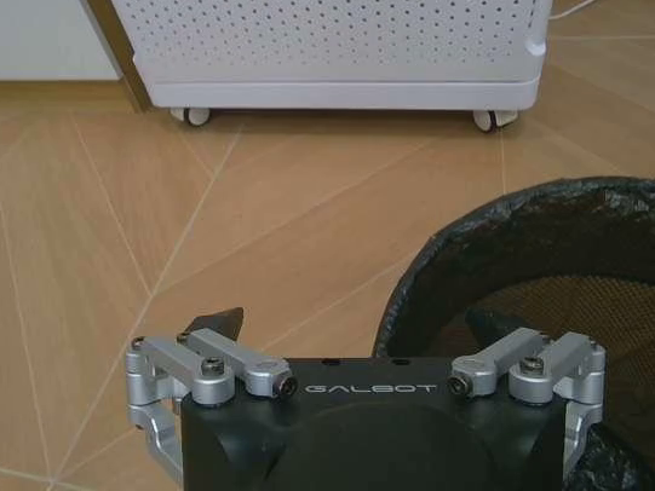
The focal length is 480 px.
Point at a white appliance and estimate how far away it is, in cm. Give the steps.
Location: (250, 7)
Edge pixels: (121, 19), (546, 19)
Apparent span = 546 − 121 = 425 px
Real span ≈ 54.7 cm
Depth = focal length × real span / apparent span = 480 × 54.7 / 425 = 61.8 cm
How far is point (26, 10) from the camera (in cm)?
72.5
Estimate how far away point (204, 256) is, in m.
0.61
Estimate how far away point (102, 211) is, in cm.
68.1
